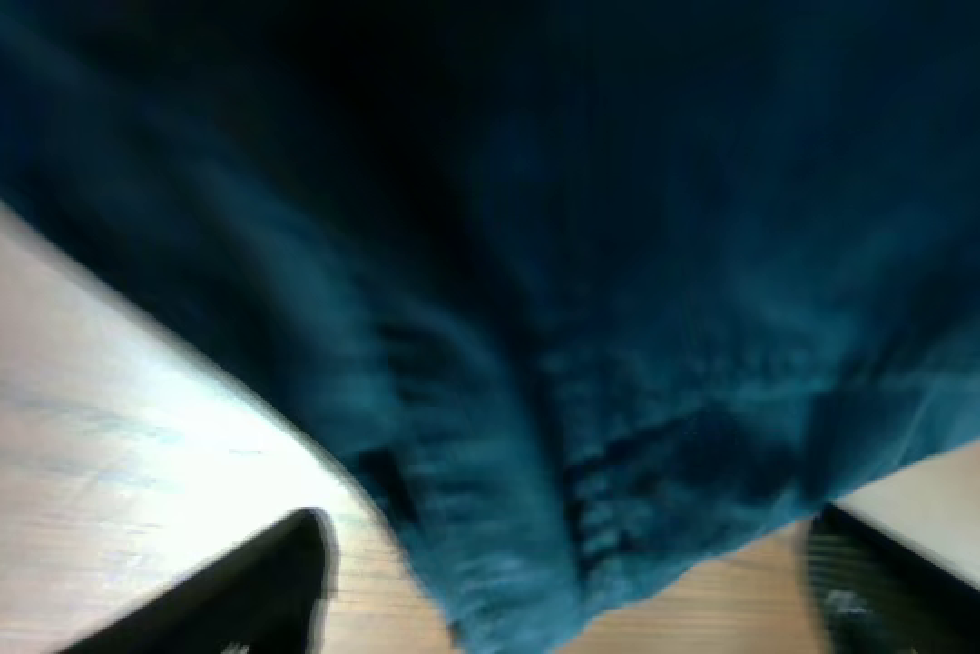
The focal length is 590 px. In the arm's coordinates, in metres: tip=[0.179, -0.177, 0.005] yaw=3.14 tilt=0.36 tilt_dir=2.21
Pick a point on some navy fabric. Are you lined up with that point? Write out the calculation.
Navy fabric: pixel (641, 262)
Going straight down, the gripper lands at: (537, 430)
Error right in the picture ≈ 0.020 m
Error up in the picture ≈ 0.032 m
Picture right, in the arm's axes = (cos(yaw), sin(yaw)) = (cos(3.14), sin(3.14)) = (-1.000, 0.002)
Picture up, in the arm's axes = (-sin(yaw), cos(yaw)) = (-0.002, -1.000)
Move = error right × picture right + error up × picture up = 0.020 × (-1.000, 0.002) + 0.032 × (-0.002, -1.000) = (-0.020, -0.032) m
Goal = tip + move = (0.179, -0.177) + (-0.020, -0.032) = (0.159, -0.209) m
Length of the move = √((-0.020)² + (-0.032)²) = 0.038 m
Lined up (within 0.02 m)? 0.038 ≥ 0.02, so no
